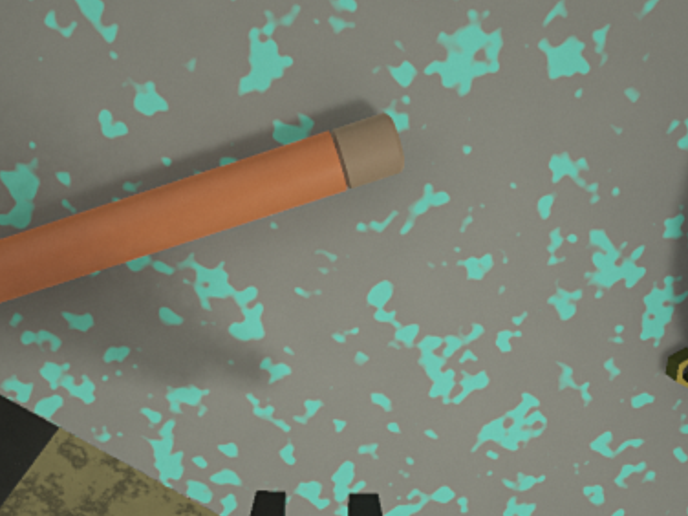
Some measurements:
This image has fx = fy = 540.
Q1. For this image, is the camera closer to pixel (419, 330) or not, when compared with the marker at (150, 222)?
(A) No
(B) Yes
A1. (A)

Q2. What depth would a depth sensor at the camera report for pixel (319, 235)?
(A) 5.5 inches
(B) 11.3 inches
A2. (A)

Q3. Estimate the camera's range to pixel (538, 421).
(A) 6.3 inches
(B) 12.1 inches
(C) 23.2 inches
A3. (A)

